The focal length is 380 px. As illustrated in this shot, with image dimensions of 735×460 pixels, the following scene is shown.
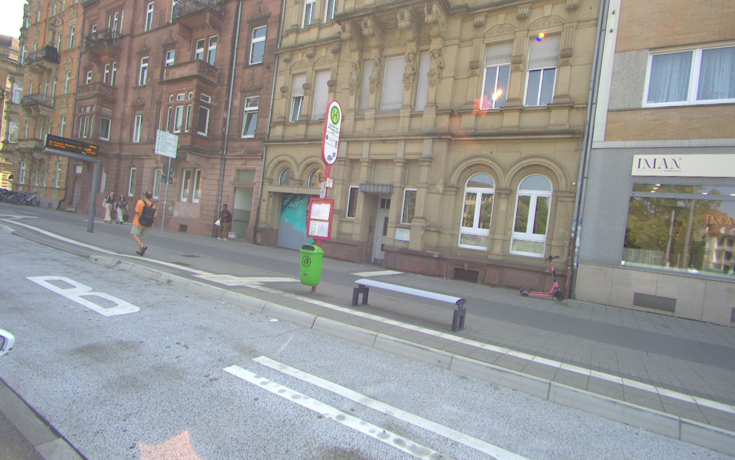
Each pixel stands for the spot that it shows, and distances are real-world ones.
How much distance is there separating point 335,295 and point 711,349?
6.73 meters

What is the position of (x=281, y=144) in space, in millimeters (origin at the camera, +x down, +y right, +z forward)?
(-4280, -4074, 17510)

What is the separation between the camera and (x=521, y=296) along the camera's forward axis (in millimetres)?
10642

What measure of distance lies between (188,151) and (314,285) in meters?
15.4

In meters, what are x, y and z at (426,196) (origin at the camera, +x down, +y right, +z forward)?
(-1.49, 2.04, 13.38)

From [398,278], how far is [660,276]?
7.11 metres

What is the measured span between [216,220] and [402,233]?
11047mm

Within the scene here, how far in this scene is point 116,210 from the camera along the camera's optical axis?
21.9m

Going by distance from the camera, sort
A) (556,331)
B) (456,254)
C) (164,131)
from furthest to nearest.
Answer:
(164,131)
(456,254)
(556,331)

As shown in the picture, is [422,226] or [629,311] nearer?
[629,311]

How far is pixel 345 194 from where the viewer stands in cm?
1550

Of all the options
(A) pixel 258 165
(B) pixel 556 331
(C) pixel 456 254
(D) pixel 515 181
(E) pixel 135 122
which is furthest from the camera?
(E) pixel 135 122

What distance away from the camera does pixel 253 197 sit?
20.8 metres

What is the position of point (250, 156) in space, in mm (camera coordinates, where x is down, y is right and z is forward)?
(-3965, -5845, 18539)

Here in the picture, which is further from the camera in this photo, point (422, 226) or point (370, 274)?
point (422, 226)

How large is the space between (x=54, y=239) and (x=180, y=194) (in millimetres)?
10798

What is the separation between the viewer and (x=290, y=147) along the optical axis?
17425 mm

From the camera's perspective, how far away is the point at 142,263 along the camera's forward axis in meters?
8.27

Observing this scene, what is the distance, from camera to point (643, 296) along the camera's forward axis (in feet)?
33.9

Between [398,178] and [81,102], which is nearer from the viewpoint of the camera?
[398,178]

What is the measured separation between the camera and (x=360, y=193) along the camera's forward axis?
14.9 metres

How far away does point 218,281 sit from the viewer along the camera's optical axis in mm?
7301

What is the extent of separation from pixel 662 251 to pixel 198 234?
78.6 ft
